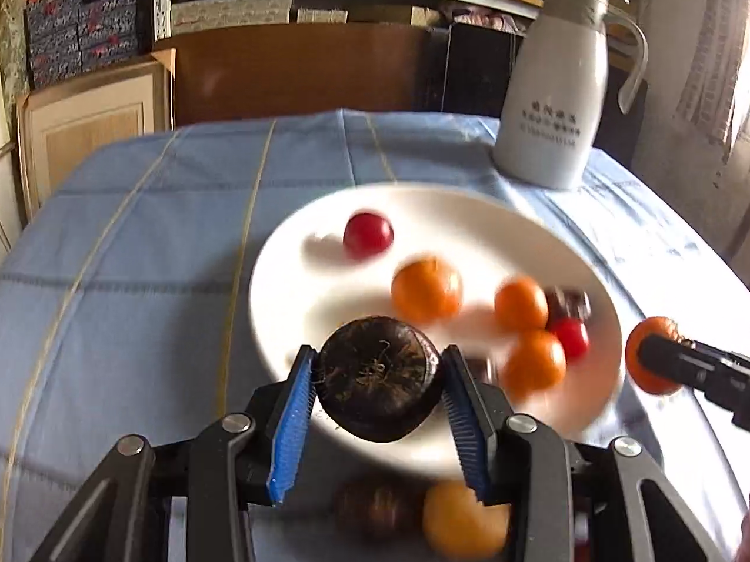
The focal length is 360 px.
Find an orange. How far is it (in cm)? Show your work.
Pixel: (427, 286)
Opposite edges: (392, 298), (461, 281)
Size in pixels = sqrt((461 - 392)^2 + (298 - 281)^2) = 71 px
Actual size ≈ 4.5 cm
Depth = focal length * actual size / size in pixels = 360 * 4.5 / 71 = 22.8 cm
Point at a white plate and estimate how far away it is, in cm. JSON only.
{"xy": [306, 289], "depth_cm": 25.0}
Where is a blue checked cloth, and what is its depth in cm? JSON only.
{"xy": [96, 337], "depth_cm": 20.3}
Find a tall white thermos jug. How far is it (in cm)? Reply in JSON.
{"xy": [551, 114], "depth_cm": 39.5}
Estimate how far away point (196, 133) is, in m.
0.497
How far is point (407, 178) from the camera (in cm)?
42.8
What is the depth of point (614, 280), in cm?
31.1
